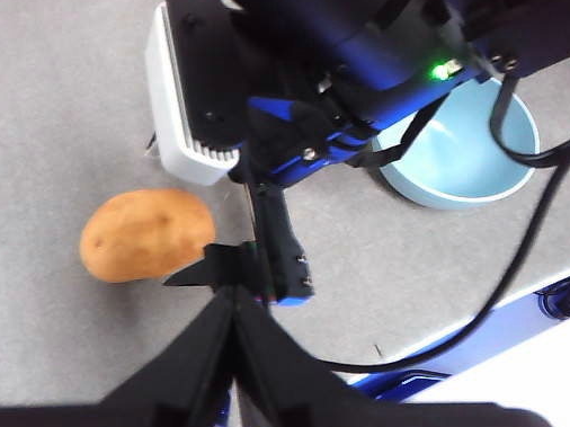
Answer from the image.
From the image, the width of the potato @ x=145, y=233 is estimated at 5.9 cm.
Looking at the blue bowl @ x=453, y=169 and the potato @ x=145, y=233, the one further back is the blue bowl.
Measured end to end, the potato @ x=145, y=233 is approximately 9.0 cm.
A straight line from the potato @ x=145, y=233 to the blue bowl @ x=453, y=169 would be 26.0 cm long.
